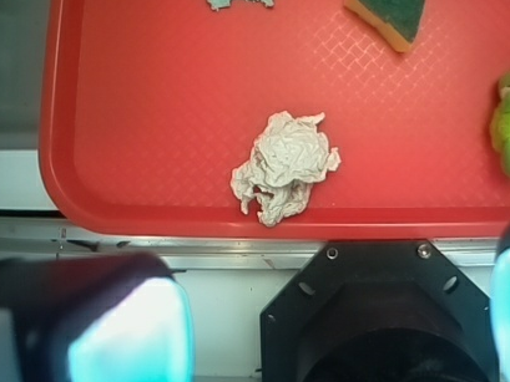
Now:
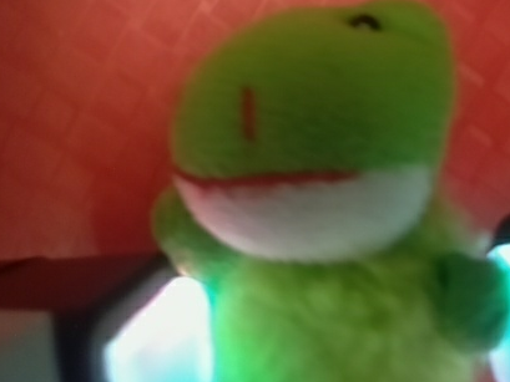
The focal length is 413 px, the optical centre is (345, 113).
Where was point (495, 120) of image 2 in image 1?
out of view
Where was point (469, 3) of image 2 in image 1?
out of view
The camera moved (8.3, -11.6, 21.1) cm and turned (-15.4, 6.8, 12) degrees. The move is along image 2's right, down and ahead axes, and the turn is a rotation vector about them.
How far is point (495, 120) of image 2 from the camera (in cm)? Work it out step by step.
Same point in image 1: out of view, so can't triangulate
Estimated depth: about 7.9 cm
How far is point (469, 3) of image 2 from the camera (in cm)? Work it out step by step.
Same point in image 1: out of view, so can't triangulate
Estimated depth: about 7.4 cm
